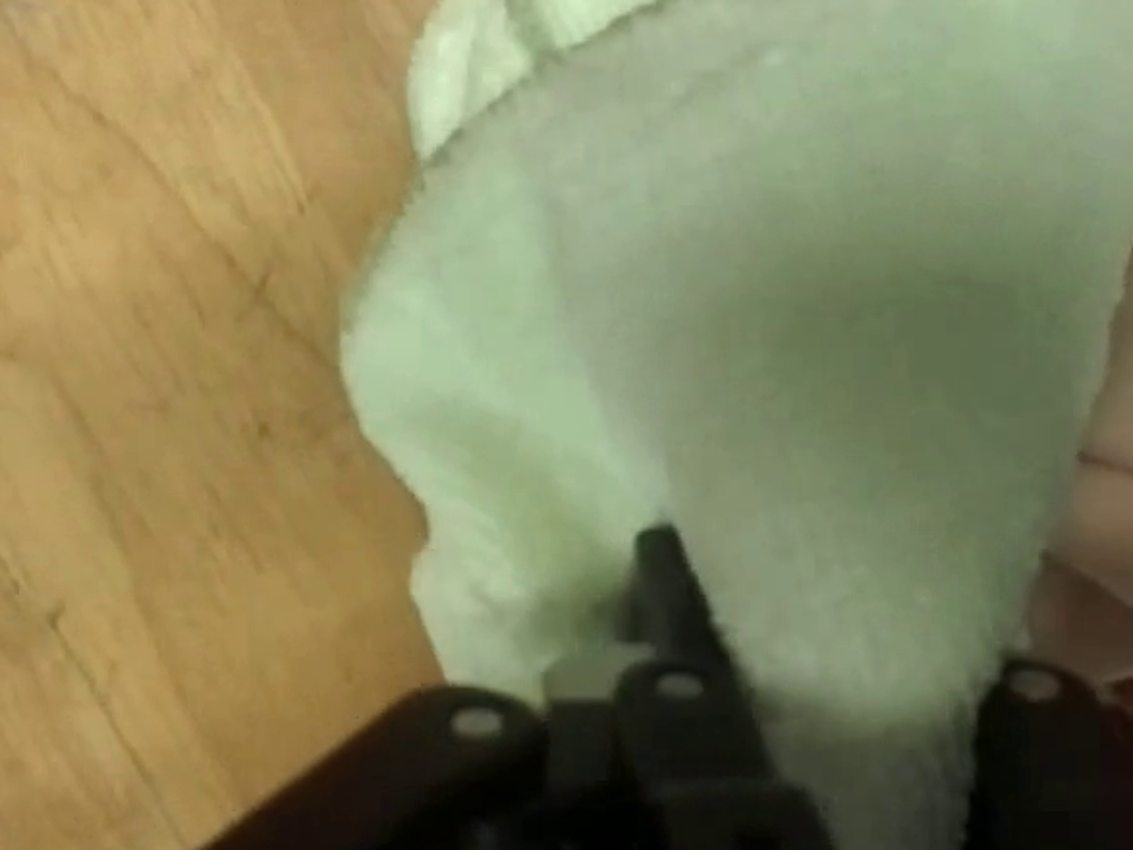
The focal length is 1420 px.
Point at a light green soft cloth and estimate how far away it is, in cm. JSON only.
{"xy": [732, 306], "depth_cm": 14.7}
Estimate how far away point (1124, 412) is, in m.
0.165
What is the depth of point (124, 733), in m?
0.247
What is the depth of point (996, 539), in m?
0.138
